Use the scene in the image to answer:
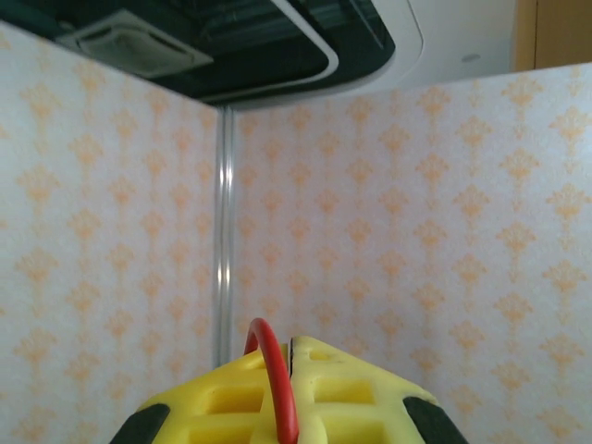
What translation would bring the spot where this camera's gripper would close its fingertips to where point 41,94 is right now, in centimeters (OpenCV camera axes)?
(-37.9, -22.8, 45.0)

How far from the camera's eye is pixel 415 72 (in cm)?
290.2

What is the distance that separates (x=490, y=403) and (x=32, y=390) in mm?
763

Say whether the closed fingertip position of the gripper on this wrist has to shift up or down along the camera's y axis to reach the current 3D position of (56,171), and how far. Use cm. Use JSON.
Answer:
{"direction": "up", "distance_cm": 11.6}

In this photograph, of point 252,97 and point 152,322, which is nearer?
point 152,322

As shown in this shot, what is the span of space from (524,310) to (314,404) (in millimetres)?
699

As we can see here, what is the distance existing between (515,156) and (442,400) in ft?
1.534

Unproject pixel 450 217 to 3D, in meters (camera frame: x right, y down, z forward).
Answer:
(0.296, -0.009, 0.674)

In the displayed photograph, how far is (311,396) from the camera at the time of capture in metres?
0.065

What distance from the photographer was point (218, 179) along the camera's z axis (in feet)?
2.921

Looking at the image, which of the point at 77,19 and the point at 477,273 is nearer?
the point at 477,273

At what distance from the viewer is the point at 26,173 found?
53.2 centimetres

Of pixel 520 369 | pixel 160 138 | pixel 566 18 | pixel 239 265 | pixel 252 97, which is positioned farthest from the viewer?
pixel 252 97

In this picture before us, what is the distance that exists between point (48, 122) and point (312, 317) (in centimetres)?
61.5

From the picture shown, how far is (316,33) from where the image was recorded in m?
2.661

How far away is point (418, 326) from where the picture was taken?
707mm

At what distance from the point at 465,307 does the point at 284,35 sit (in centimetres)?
286.1

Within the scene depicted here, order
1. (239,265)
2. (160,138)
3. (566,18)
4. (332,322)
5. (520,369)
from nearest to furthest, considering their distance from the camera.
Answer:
(520,369) → (160,138) → (332,322) → (239,265) → (566,18)

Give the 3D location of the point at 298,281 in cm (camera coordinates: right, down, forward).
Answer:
(1.5, 13.4, 82.9)

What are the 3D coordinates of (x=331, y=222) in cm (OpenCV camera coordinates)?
(8.7, -0.1, 78.9)

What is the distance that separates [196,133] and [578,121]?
28.48 inches

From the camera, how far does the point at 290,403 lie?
0.062m

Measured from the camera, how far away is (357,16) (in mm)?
2607

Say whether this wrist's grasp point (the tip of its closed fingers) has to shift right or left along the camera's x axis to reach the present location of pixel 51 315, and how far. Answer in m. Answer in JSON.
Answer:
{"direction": "left", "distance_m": 0.381}

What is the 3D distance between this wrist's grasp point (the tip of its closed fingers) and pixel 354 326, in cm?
71.1

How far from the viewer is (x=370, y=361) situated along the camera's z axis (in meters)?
0.752

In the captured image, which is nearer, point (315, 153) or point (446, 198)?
point (446, 198)
